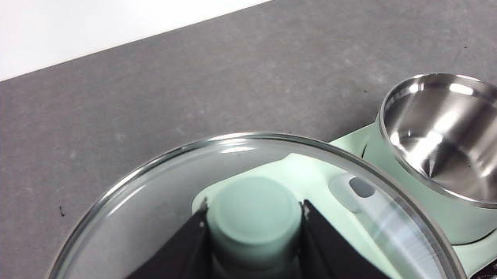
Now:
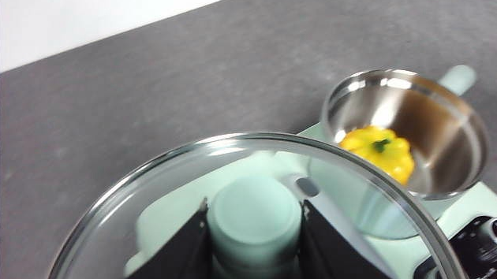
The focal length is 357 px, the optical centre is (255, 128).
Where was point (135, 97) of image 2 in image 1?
[188, 90]
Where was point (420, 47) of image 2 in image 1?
[478, 53]
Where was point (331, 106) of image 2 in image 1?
[388, 107]
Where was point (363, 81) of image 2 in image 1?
[422, 84]
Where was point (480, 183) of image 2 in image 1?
out of view
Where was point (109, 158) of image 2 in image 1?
[163, 146]
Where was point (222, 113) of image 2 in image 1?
[271, 110]
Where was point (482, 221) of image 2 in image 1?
out of view
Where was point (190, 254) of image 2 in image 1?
on the gripper
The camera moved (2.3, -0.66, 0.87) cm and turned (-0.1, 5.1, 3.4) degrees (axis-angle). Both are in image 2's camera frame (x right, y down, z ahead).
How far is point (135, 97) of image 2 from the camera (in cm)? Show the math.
In image 1: (188, 90)
Lens distortion: small
Corrected for the turn = (188, 90) rotated by (0.1, -5.1, -3.4) degrees = (152, 94)
Disparity in x = 152 - 135 = 17 px
Pixels from centre = 152 - 255 = -103 px
Depth = (focal length * move right - pixels from centre * move ahead) / disparity = (357 * 2.3 - (-103) * 0.87) / 17 = (821.1 - (-89.61)) / 17 = 910.71 / 17 = 53.6 cm
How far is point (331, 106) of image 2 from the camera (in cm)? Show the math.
In image 1: (388, 107)
Lens distortion: small
Corrected for the turn = (388, 107) rotated by (0.1, -5.1, -3.4) degrees = (351, 100)
Disparity in x = 351 - 331 = 20 px
Pixels from centre = 351 - 255 = 96 px
Depth = (focal length * move right - pixels from centre * move ahead) / disparity = (357 * 2.3 - 96 * 0.87) / 20 = (821.1 - 83.52) / 20 = 737.58 / 20 = 36.9 cm
